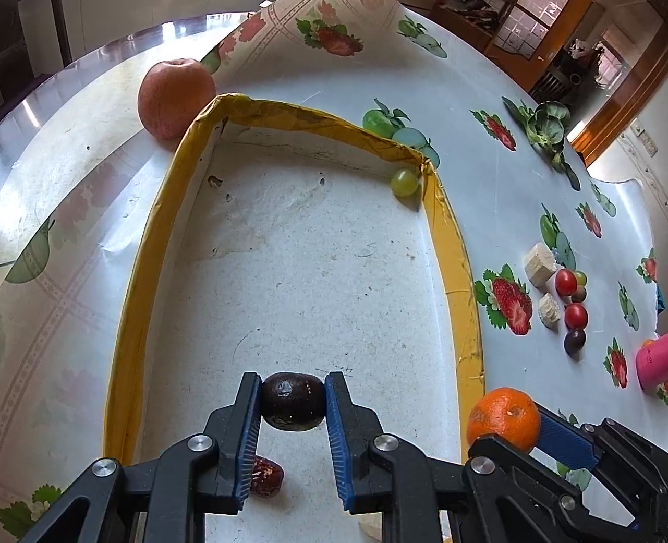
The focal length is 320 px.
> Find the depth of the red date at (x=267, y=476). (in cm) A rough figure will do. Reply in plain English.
In this image, the depth of the red date at (x=267, y=476) is roughly 12 centimeters.
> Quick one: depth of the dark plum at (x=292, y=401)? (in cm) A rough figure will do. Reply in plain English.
The dark plum at (x=292, y=401) has a depth from the camera of 10 centimeters.
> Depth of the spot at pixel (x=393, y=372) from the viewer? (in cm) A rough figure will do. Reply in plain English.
Seen from the camera, the spot at pixel (x=393, y=372) lies at a depth of 19 centimeters.
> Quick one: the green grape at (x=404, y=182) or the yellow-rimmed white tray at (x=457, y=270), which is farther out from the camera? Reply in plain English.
Ranking the yellow-rimmed white tray at (x=457, y=270) and the green grape at (x=404, y=182) by depth, the farther comes out as the green grape.
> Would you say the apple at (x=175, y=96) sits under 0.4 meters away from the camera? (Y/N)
Y
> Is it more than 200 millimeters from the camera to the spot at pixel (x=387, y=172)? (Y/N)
Y
